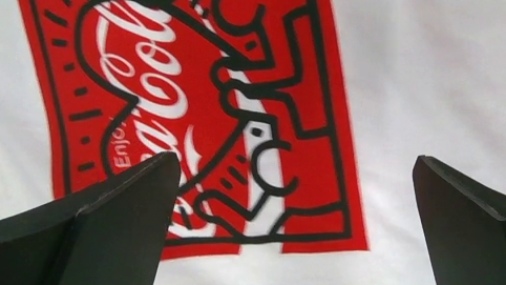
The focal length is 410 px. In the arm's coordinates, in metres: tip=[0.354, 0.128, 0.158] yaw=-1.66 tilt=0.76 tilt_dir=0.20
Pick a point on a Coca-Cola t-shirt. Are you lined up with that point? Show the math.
Coca-Cola t-shirt: at (300, 28)
Where the gripper would land, going straight down: (350, 112)
Error right in the picture ~ -0.035 m
Error up in the picture ~ 0.056 m
Picture right, in the arm's axes = (cos(yaw), sin(yaw)) = (cos(-1.66), sin(-1.66)) = (-0.089, -0.996)
Picture up, in the arm's axes = (-sin(yaw), cos(yaw)) = (0.996, -0.089)
Move = error right * picture right + error up * picture up = -0.035 * (-0.089, -0.996) + 0.056 * (0.996, -0.089) = (0.059, 0.030) m
New position = tip + move = (0.354, 0.128) + (0.059, 0.030) = (0.413, 0.158) m
Distance to move = sqrt(0.059**2 + 0.030**2) = 0.066 m
Lined up (within 0.02 m)? 0.066 >= 0.02, so no
